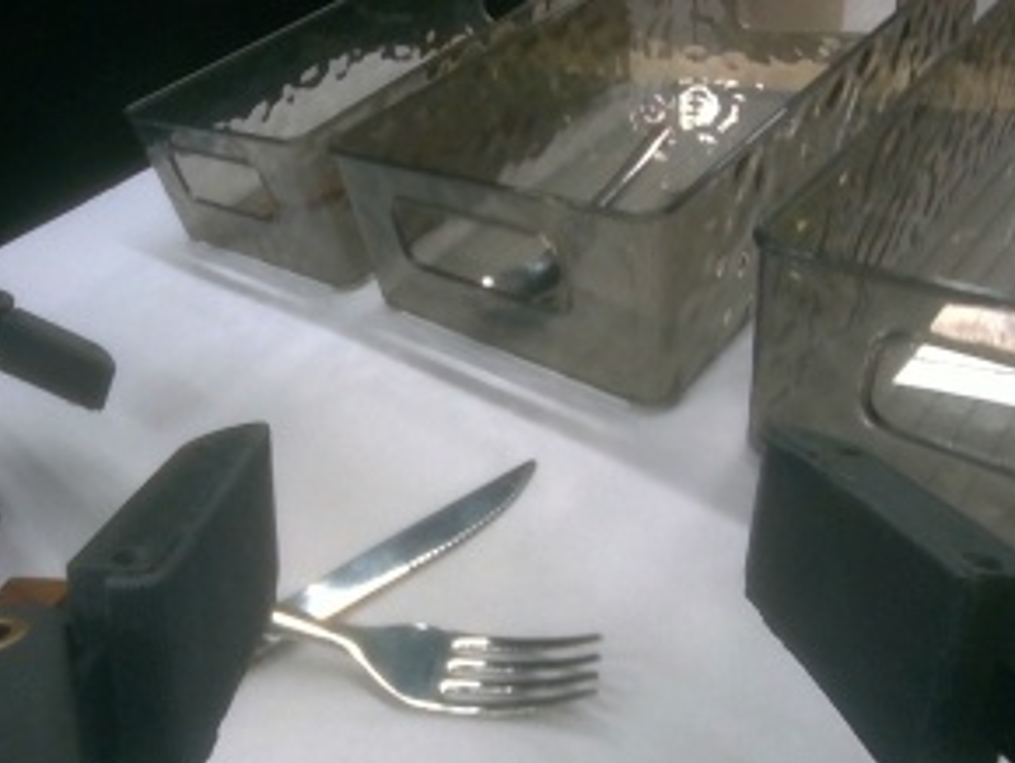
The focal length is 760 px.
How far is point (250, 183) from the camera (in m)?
0.36
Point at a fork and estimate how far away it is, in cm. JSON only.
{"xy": [446, 673], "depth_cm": 20.9}
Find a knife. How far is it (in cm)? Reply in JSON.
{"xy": [421, 544], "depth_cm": 24.1}
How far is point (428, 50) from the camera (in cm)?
54.3
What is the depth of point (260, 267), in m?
0.40
